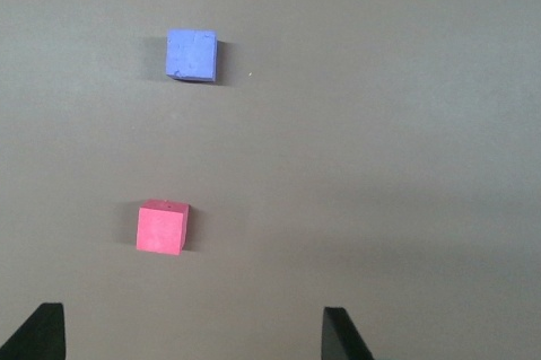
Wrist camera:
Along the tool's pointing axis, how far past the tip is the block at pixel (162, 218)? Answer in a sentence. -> The axial distance from the jaws to the block at pixel (162, 218) is 422 millimeters.
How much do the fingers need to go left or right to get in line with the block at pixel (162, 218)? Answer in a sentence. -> The left/right displacement of the block at pixel (162, 218) relative to the tool tip is 70 millimeters to the left.
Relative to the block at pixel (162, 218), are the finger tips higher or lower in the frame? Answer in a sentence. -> The finger tips are lower in the frame.
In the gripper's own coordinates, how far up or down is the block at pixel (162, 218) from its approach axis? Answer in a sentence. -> The gripper's vertical error to the block at pixel (162, 218), expressed in its own frame, is 45 millimeters down.
